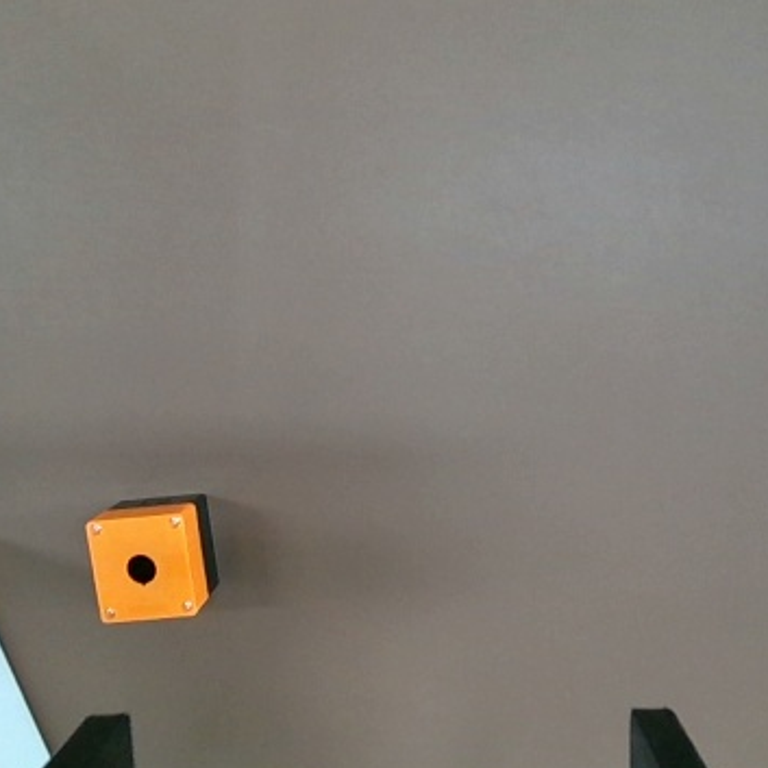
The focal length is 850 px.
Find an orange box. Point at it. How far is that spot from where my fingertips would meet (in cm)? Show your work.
Where the fingertips would meet: at (382, 723), depth ≈ 16.4 cm
Orange box: at (151, 544), depth ≈ 60.7 cm
Ahead = object depth − fingertip depth = 60.7 − 16.4 = 44.3 cm
Right of the fingertips ≈ -19.6 cm
Down from the fingertips ≈ 3.3 cm
Distance = √(ahead² + right² + down²) = √(44.3² + (-19.6)² + 3.3²) = 48.6 cm
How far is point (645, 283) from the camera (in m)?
0.64
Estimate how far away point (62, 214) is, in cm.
63.6
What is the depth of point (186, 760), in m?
0.70
